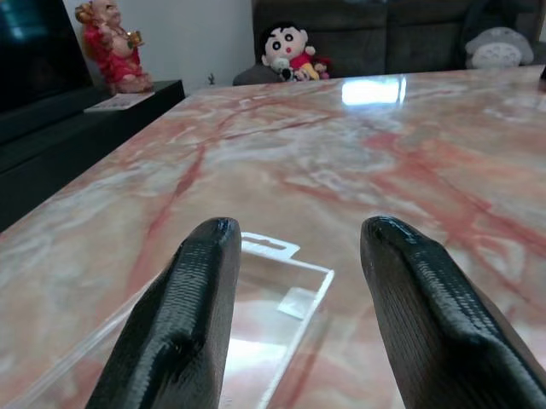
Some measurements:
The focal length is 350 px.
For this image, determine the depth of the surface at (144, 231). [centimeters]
approx. 29.7 centimeters
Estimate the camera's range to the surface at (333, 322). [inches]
approx. 7.6 inches
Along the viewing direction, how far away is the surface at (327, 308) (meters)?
approx. 0.203 meters
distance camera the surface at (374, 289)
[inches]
approx. 3.8 inches
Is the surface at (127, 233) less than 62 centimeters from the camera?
yes
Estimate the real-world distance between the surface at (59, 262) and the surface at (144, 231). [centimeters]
approx. 6.7 centimeters
